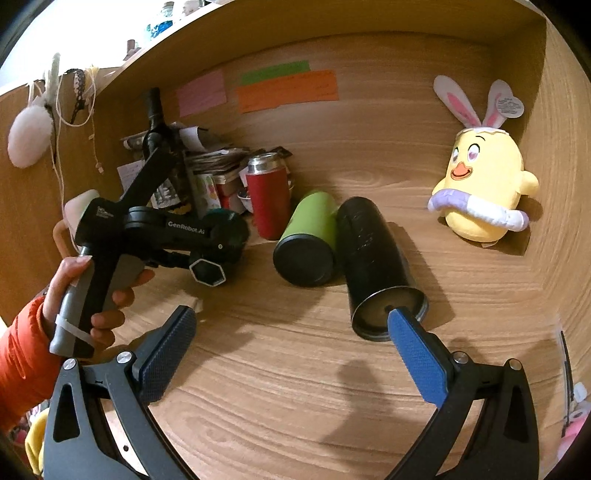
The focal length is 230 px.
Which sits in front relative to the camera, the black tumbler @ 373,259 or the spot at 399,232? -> The black tumbler @ 373,259.
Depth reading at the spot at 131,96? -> Roughly 364 mm.
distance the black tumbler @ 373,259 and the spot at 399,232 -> Roughly 184 mm.
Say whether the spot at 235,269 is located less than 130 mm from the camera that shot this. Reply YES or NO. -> NO.
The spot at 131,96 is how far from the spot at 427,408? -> Roughly 731 mm.
